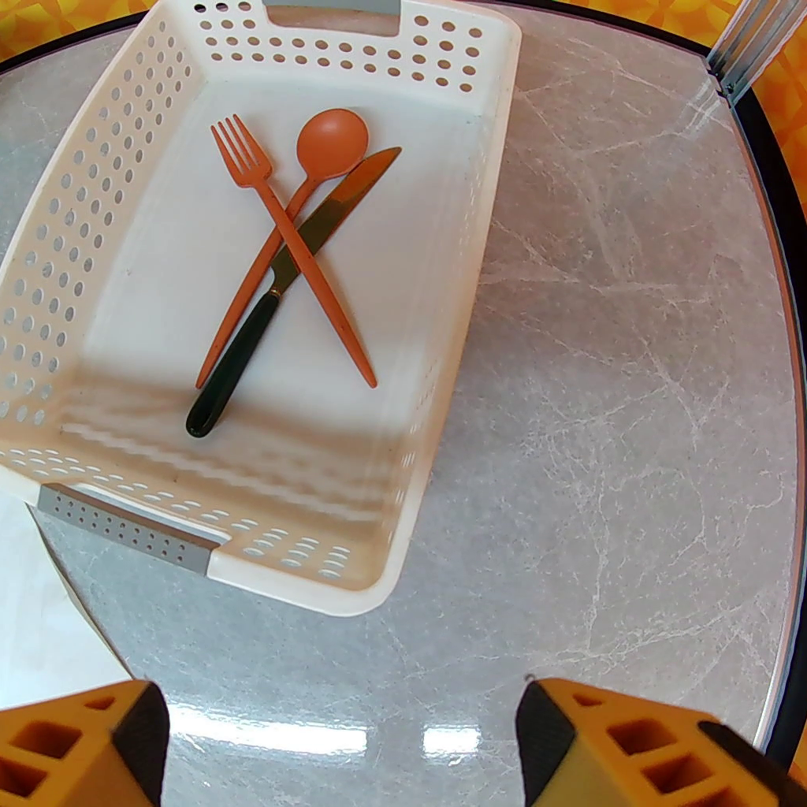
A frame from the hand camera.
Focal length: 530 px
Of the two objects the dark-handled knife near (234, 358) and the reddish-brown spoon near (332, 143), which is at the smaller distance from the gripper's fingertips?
dark-handled knife

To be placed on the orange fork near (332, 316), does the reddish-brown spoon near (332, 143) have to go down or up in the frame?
down

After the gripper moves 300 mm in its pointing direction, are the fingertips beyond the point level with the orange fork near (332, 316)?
Yep.

